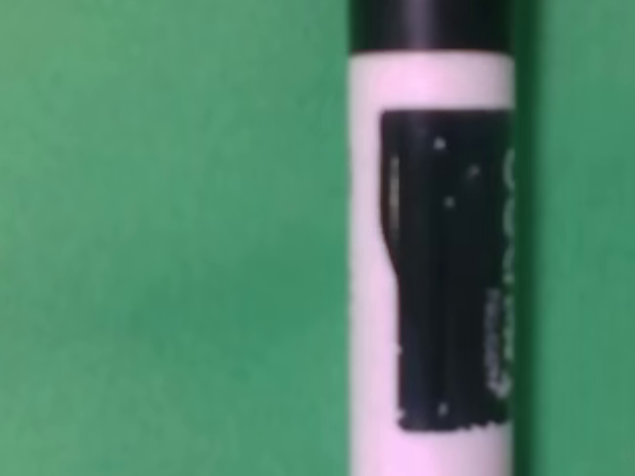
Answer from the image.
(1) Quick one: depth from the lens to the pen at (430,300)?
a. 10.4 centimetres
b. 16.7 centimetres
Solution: a.
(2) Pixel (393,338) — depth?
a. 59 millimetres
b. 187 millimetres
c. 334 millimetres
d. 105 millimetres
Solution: d.
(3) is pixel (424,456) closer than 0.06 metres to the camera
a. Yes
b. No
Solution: b.
